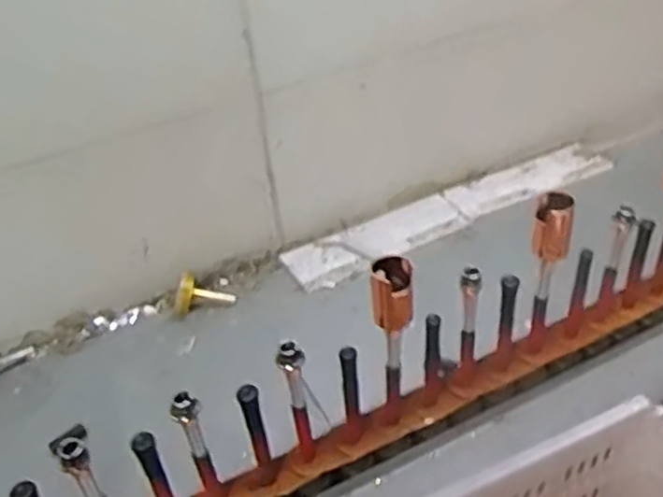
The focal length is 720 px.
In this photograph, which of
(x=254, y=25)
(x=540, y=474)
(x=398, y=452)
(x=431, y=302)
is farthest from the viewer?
(x=431, y=302)

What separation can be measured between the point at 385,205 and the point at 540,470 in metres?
0.596

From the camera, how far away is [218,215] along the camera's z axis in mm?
1075

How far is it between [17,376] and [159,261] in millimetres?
247

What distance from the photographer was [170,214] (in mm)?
1051

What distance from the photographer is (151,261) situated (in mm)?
1070

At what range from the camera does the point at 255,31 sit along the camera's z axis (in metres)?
0.930

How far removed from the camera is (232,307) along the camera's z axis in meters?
1.064

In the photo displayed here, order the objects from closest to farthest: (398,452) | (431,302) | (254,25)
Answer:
(398,452)
(254,25)
(431,302)

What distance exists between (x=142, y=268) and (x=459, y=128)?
56.2 centimetres

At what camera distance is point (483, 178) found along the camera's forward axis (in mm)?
1272

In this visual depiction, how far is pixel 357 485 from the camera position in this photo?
2.660 feet

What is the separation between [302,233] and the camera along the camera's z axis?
1.154 meters

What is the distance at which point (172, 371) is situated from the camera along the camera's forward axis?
0.977 metres

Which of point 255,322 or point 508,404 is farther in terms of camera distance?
point 255,322

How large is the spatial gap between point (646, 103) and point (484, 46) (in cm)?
40.3

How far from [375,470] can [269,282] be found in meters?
0.373

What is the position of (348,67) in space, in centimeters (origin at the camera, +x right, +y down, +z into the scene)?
(2.4, -26.0, 103.8)

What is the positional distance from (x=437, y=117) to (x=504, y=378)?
0.473 m

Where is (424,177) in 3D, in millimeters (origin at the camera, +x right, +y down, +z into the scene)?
(157, -120, 1220)

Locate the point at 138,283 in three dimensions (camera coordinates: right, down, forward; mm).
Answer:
(-287, 52, 1083)

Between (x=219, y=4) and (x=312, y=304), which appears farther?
(x=312, y=304)

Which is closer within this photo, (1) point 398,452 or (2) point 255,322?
(1) point 398,452
